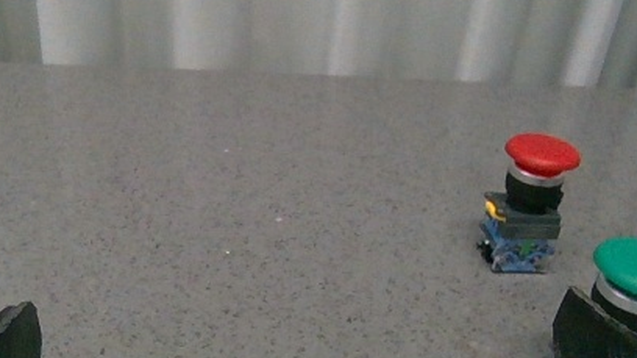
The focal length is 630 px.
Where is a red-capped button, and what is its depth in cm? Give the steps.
Pixel: (539, 153)
Edge pixels: (509, 155), (580, 155)
Size in the image = 580 - 509 = 71 px
True size ~ 3.6 cm
Distance = focal length * true size / size in the image = 630 * 3.6 / 71 = 31.9 cm
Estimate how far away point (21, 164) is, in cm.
47.2
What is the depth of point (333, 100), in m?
0.611
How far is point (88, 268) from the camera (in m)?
0.362
